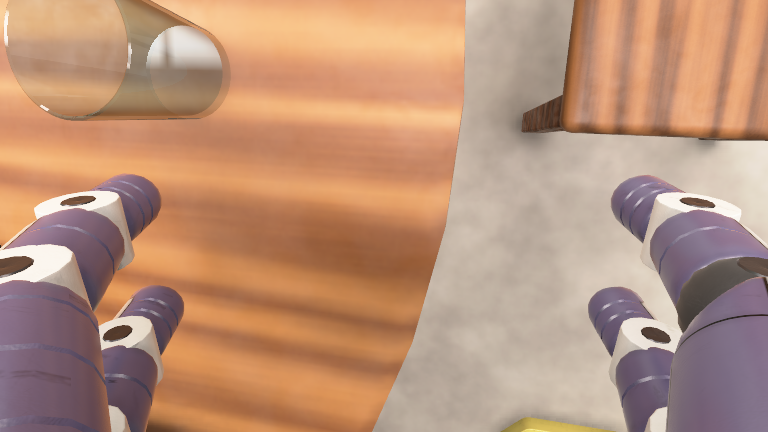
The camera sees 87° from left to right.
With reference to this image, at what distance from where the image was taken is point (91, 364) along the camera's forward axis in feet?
0.270

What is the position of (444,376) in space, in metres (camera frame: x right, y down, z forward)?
(0.161, 0.426, 1.080)

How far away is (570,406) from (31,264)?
117.8 centimetres

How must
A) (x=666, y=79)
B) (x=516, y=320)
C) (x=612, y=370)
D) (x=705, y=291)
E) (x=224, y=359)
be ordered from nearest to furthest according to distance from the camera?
(x=705, y=291), (x=612, y=370), (x=224, y=359), (x=666, y=79), (x=516, y=320)

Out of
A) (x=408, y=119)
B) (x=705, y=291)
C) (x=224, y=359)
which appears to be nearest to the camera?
(x=705, y=291)

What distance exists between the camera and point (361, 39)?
0.806ft

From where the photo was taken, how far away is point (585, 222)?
3.088 feet

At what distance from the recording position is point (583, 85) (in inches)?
18.89

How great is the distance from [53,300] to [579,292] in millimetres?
1046

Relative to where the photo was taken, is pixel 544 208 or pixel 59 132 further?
pixel 544 208

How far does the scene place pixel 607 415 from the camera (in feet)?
3.321

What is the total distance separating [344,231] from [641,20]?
0.432 meters

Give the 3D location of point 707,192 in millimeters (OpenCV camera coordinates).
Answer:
(700, -51, 881)

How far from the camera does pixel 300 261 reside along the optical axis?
28.1cm

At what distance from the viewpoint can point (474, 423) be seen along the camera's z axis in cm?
108.8

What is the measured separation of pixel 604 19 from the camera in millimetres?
463

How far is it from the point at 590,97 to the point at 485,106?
18.59 inches

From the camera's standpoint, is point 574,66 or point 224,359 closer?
point 224,359

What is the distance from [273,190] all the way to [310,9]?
11.6cm

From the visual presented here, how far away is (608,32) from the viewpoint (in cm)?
46.5

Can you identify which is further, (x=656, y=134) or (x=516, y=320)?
(x=516, y=320)

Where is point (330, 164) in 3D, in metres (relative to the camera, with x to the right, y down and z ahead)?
(-0.035, -0.033, 0.264)

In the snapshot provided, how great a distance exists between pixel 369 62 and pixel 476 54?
2.495 feet
